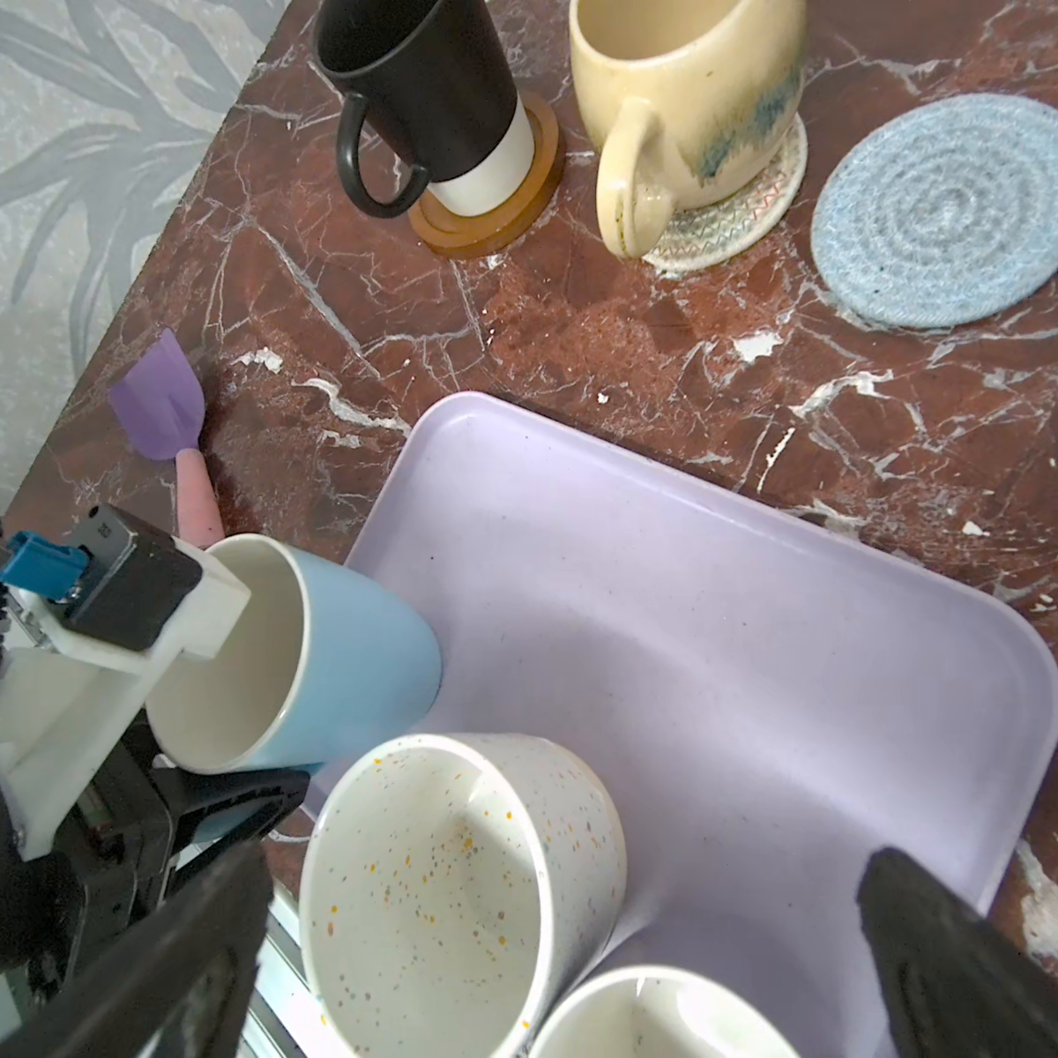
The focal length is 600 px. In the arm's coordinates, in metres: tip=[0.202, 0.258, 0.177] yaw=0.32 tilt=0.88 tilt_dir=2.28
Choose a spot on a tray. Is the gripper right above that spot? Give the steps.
Tray: pixel (810, 707)
Where the gripper would land: (724, 796)
Offset right in the image: about 0.035 m
Offset up in the image: about 0.030 m
Image right, in the arm's axes = (cos(yaw), sin(yaw)) = (cos(0.32), sin(0.32)) = (0.949, 0.315)
Image up, in the arm's axes = (-sin(yaw), cos(yaw)) = (-0.315, 0.949)
Move = offset right * image right + offset up * image up = 0.035 * (0.949, 0.315) + 0.030 * (-0.315, 0.949) = (0.024, 0.039) m
Goal = tip + move = (0.202, 0.258) + (0.024, 0.039) = (0.226, 0.297) m
Distance to move = sqrt(0.024^2 + 0.039^2) = 0.046 m
Lined up (within 0.02 m)? 0.046 >= 0.02, so no
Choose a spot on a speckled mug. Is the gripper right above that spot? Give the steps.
Speckled mug: pixel (464, 868)
Where the gripper would land: (724, 796)
Offset right in the image: about -0.113 m
Offset up in the image: about -0.029 m
Image right, in the arm's axes = (cos(yaw), sin(yaw)) = (cos(0.32), sin(0.32)) = (0.949, 0.315)
Image up, in the arm's axes = (-sin(yaw), cos(yaw)) = (-0.315, 0.949)
Move = offset right * image right + offset up * image up = -0.113 * (0.949, 0.315) + (-0.029) * (-0.315, 0.949) = (-0.098, -0.063) m
Goal = tip + move = (0.202, 0.258) + (-0.098, -0.063) = (0.104, 0.195) m
Distance to move = sqrt((-0.098)^2 + (-0.063)^2) = 0.117 m
Lined up (within 0.02 m)? 0.117 >= 0.02, so no
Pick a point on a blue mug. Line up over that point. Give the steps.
Blue mug: pixel (323, 674)
Where the gripper would land: (724, 796)
Offset right in the image: about -0.129 m
Offset up in the image: about 0.043 m
Image right, in the arm's axes = (cos(yaw), sin(yaw)) = (cos(0.32), sin(0.32)) = (0.949, 0.315)
Image up, in the arm's axes = (-sin(yaw), cos(yaw)) = (-0.315, 0.949)
Move = offset right * image right + offset up * image up = -0.129 * (0.949, 0.315) + 0.043 * (-0.315, 0.949) = (-0.136, 0.000) m
Goal = tip + move = (0.202, 0.258) + (-0.136, 0.000) = (0.066, 0.258) m
Distance to move = sqrt((-0.136)^2 + 0.000^2) = 0.136 m
Lined up before moving (within 0.02 m)? 0.136 >= 0.02, so no
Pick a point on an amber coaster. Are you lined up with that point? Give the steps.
Amber coaster: pixel (458, 236)
Where the gripper would land: (724, 796)
Offset right in the image: about -0.130 m
Offset up in the image: about 0.299 m
Image right, in the arm's axes = (cos(yaw), sin(yaw)) = (cos(0.32), sin(0.32)) = (0.949, 0.315)
Image up, in the arm's axes = (-sin(yaw), cos(yaw)) = (-0.315, 0.949)
Move = offset right * image right + offset up * image up = -0.130 * (0.949, 0.315) + 0.299 * (-0.315, 0.949) = (-0.218, 0.243) m
Goal = tip + move = (0.202, 0.258) + (-0.218, 0.243) = (-0.016, 0.501) m
Distance to move = sqrt((-0.218)^2 + 0.243^2) = 0.326 m
Lined up (within 0.02 m)? 0.326 >= 0.02, so no
